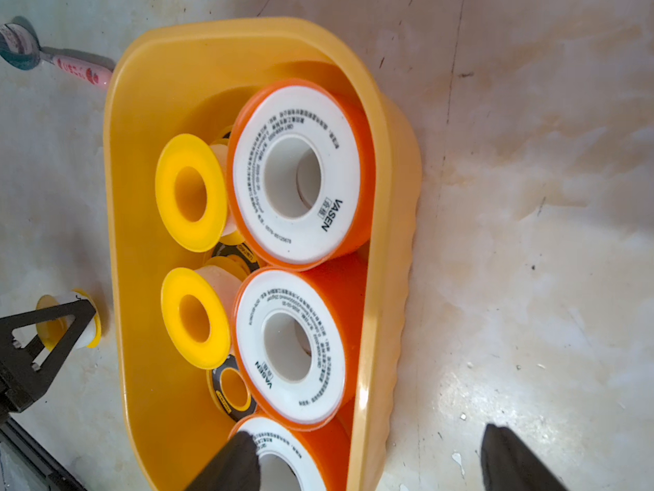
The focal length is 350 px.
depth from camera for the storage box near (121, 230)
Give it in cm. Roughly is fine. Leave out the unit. 21
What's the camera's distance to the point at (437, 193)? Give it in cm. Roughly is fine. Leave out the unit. 17
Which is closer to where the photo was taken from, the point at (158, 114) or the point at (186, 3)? point at (158, 114)
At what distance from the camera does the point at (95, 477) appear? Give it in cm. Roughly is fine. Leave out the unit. 46
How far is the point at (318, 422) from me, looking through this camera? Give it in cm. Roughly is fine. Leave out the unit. 16
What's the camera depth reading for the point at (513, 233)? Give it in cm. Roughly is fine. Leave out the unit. 15
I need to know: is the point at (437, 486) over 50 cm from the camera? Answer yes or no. no
